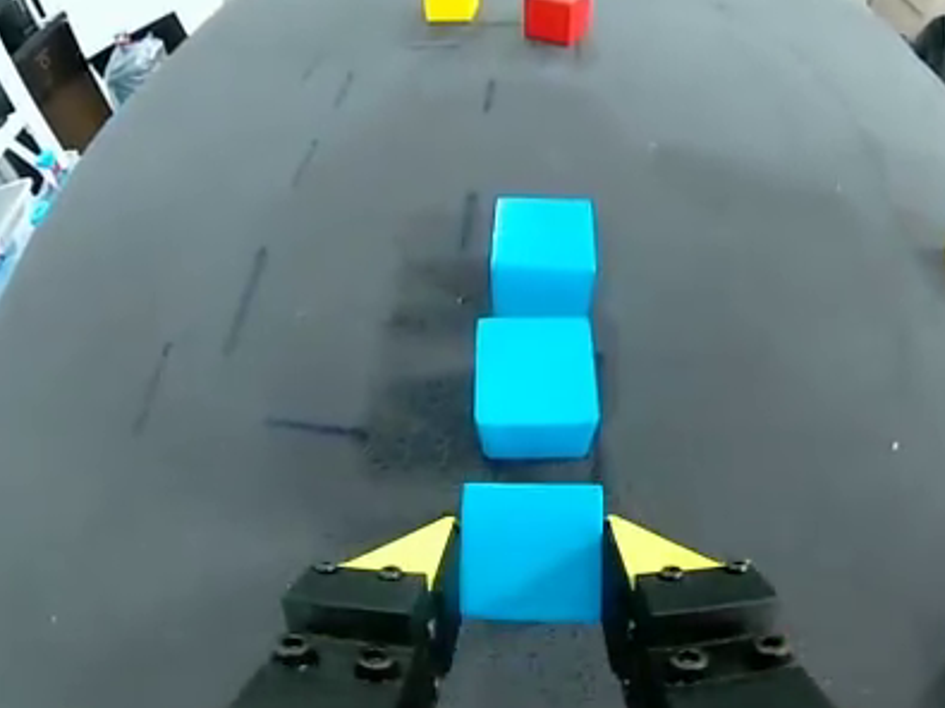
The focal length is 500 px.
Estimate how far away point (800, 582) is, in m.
0.122
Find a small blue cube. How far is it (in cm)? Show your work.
Position in the image: (541, 237)
Endpoints: (491, 257), (596, 257)
Size in the image = 596 - 491 = 105 px
True size ≈ 3.1 cm
Depth = focal length * true size / size in the image = 500 * 3.1 / 105 = 14.8 cm
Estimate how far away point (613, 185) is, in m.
0.203
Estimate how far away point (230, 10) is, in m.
0.345
